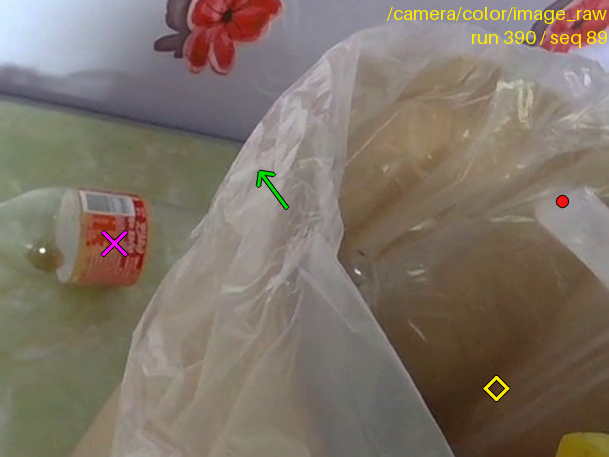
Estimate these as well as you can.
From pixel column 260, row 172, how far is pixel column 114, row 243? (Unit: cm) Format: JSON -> {"result_cm": 27.1}
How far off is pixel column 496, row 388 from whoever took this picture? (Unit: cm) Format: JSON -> {"result_cm": 29.1}
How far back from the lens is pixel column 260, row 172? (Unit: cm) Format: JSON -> {"result_cm": 11.6}
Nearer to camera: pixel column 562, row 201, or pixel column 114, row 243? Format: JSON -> {"result": "pixel column 562, row 201"}
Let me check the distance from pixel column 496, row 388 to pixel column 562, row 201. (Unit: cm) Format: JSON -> {"result_cm": 9.8}
